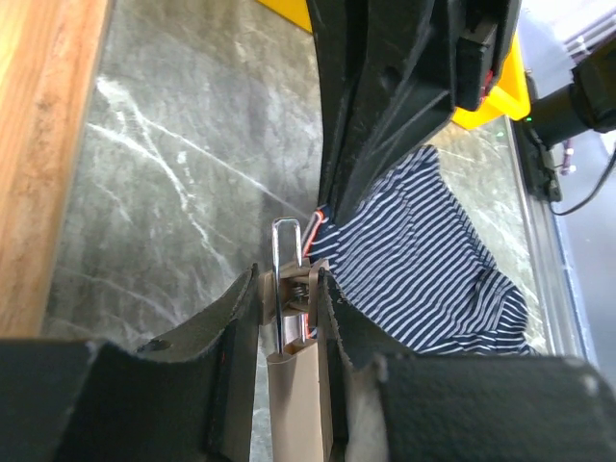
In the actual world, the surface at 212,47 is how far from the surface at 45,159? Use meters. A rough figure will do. Around 0.16 meters
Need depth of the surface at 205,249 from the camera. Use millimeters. Around 222 millimeters
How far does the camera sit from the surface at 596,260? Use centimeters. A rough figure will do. Around 51 centimeters
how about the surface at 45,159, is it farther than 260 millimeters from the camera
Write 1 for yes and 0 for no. 0
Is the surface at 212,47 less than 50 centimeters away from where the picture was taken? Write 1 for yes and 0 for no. 1
